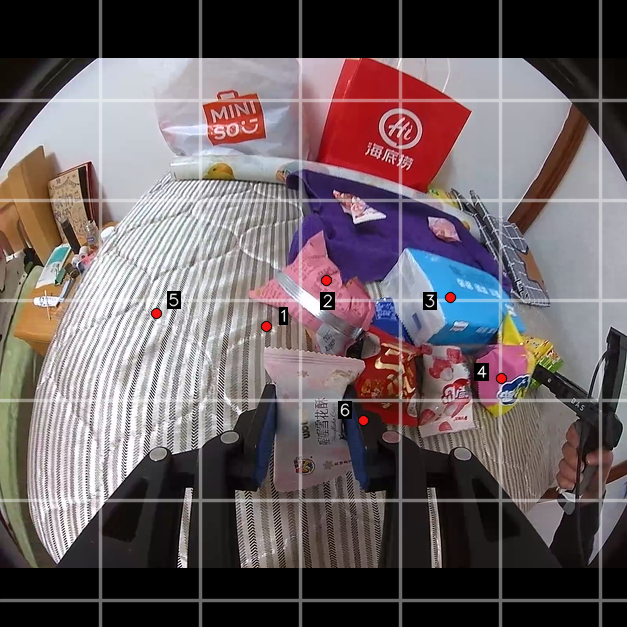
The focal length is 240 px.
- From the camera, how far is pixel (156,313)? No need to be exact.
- Roughly 17 centimetres
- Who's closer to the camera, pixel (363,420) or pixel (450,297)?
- Pixel (363,420)
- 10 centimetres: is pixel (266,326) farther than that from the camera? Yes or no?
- Yes
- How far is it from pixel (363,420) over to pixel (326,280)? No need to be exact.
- Roughly 10 centimetres
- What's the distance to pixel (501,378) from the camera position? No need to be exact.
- Roughly 14 centimetres
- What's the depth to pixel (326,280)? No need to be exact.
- Roughly 15 centimetres
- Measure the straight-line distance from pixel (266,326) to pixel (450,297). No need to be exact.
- Roughly 15 centimetres
